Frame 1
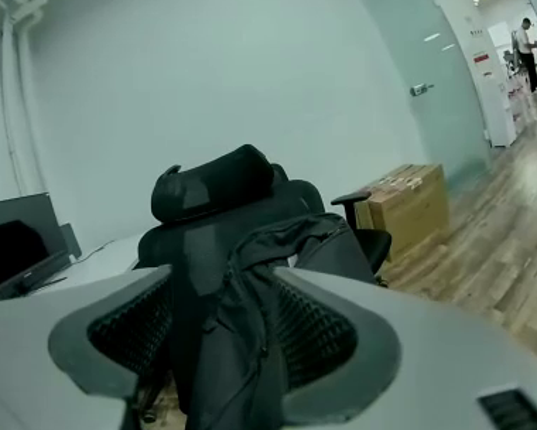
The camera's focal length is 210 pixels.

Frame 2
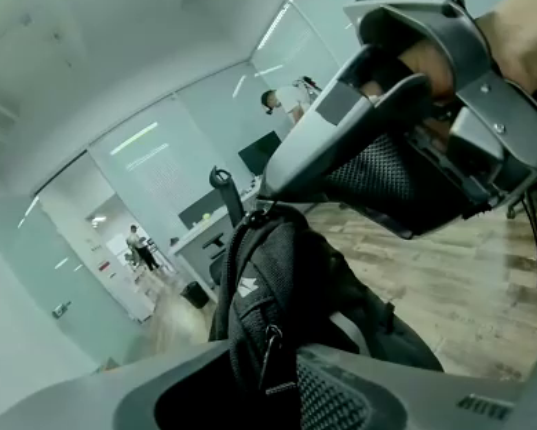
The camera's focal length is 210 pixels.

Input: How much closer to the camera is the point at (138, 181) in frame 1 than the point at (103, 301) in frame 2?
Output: 72 cm
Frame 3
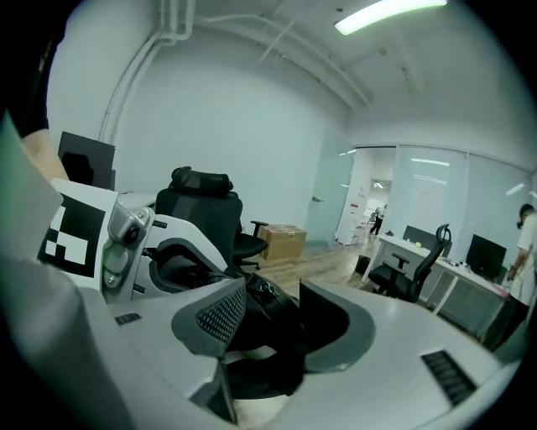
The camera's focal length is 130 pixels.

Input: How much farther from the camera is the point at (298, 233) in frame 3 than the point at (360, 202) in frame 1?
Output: 44 cm
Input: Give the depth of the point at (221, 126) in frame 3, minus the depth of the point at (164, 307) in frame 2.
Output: -161 cm
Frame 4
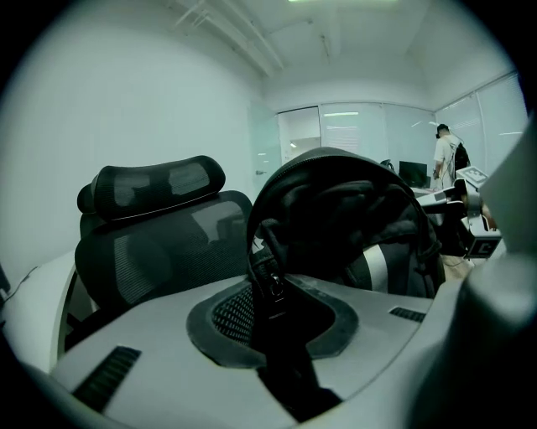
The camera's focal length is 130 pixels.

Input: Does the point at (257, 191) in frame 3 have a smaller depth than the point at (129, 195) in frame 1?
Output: no
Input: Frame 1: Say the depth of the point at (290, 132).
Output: about 162 cm
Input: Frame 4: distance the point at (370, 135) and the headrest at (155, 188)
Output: about 345 cm
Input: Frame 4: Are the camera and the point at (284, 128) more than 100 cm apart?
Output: yes
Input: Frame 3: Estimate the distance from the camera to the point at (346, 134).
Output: about 266 cm
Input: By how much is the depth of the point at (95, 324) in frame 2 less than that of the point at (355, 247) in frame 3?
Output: 174 cm
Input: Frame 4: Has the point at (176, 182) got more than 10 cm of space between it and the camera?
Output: yes
